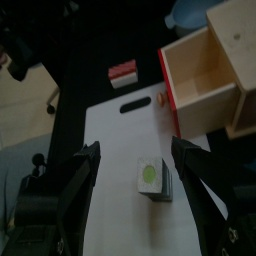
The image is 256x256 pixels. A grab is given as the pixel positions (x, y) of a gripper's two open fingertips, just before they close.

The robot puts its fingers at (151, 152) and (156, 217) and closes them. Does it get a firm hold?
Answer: Yes

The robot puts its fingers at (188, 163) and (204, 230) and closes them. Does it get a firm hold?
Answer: No

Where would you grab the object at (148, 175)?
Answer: [[135, 183], [174, 181]]

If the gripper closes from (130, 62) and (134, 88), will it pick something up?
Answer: Yes

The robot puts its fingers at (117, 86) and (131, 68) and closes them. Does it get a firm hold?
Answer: No

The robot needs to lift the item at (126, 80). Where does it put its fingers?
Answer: [[109, 87], [139, 66]]

